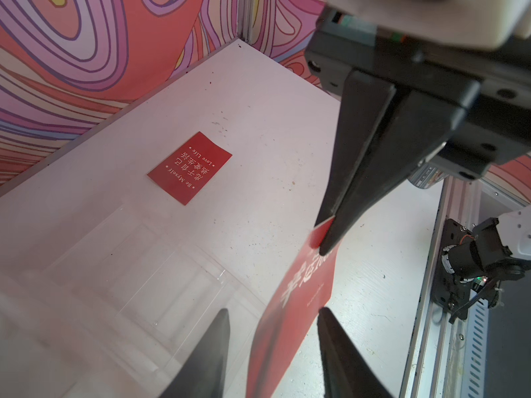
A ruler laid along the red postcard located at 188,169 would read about 142 mm.
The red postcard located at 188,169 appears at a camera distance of 456 mm.
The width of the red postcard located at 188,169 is 95 mm.
